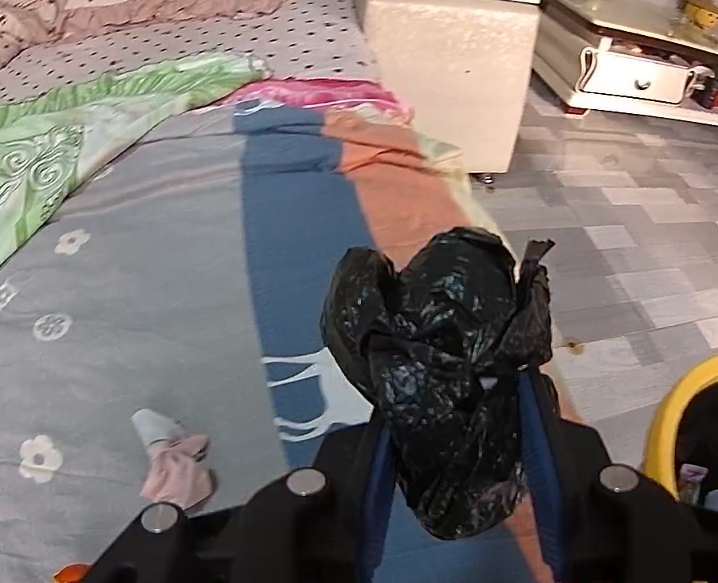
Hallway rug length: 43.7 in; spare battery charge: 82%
For the log: distance between the bed at <60, 284> and the surface at <596, 142>? Answer in a sentence.
Between the bed at <60, 284> and the surface at <596, 142>, the distance is 186.4 centimetres.
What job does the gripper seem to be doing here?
It seems to be tidying up by picking a black plastic bag off the bed.
does the camera sit more than 27 centimetres from the bed at <60, 284>
Yes
At what distance from the camera does the tiled floor at <698, 244> appear? Answer in a sentence.
The scene depth at the tiled floor at <698, 244> is 130.7 centimetres.
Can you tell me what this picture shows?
A gripper holds a crumpled black plastic bag above a bed with colourful bedding, with a patchwork-look grey floor and a yellow-rimmed bin off to the right.
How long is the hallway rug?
43.7 in
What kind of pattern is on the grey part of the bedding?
It has pale flower shapes scattered over it.
